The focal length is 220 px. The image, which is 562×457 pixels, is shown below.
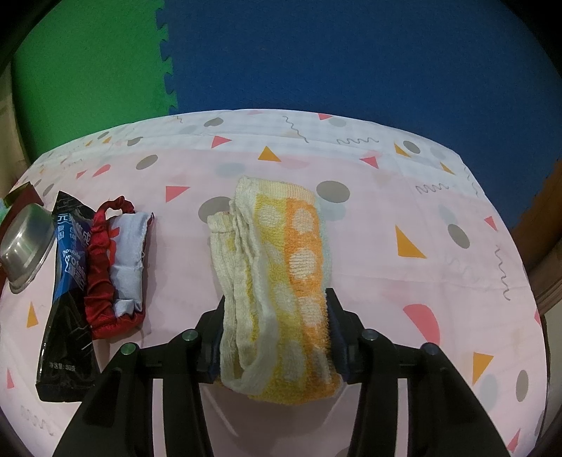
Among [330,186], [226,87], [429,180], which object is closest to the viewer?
[330,186]

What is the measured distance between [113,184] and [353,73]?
37.4 cm

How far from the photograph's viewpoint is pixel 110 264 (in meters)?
0.113

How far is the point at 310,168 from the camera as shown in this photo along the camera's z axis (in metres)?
0.210

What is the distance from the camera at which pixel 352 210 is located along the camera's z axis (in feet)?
0.564

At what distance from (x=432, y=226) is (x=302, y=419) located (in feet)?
0.618

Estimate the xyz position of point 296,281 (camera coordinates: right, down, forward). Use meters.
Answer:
(0.008, 0.020, 0.101)

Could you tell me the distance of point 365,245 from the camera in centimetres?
14.9

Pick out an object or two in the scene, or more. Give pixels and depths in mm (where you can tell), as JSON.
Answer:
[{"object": "black pouch", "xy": [67, 292]}, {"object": "red-trimmed fabric pouch", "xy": [116, 267], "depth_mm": 113}, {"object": "folded yellow-and-orange dotted towel", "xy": [281, 267], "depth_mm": 103}]

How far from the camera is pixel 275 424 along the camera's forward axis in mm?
78

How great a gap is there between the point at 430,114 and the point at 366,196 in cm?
27.4

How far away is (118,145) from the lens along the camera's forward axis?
26.6 centimetres

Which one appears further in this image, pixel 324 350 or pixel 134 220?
pixel 134 220

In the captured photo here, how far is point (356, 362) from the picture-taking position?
6.5cm

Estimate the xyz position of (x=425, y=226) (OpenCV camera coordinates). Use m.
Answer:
(0.135, -0.011, 0.167)

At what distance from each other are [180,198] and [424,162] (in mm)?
311

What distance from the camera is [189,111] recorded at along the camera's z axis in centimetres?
33.4

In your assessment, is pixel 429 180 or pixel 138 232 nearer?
pixel 138 232
